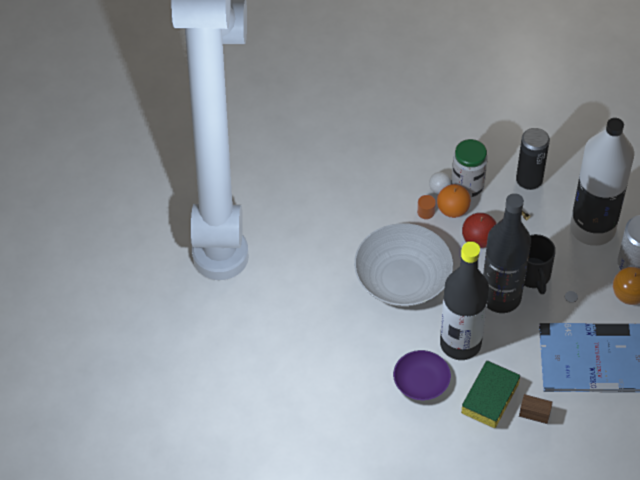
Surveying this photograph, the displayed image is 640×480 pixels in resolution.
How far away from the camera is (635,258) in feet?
9.40

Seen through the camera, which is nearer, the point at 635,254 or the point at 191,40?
the point at 191,40

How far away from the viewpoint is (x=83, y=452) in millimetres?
2738

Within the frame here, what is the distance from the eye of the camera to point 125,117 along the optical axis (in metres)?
3.16

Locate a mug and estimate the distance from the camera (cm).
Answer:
(540, 263), 285.0 cm

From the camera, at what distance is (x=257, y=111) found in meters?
3.16

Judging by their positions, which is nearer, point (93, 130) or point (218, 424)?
point (218, 424)

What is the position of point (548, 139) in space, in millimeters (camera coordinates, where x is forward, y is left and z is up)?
(2942, -428, 188)

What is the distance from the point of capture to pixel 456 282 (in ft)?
8.73

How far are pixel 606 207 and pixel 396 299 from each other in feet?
1.37

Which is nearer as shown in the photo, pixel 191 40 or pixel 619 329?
pixel 191 40

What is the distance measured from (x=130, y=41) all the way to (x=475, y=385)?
107.6 centimetres

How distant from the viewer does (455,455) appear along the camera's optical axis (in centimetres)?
272.2

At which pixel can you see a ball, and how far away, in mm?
(439, 181), 3006 mm

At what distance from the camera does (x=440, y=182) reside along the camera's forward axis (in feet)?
9.86

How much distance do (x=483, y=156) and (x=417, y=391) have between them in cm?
47.4

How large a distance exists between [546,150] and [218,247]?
2.103ft

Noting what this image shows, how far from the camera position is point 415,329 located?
2867 mm

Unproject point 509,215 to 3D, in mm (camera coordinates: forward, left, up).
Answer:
(2672, -322, 42)
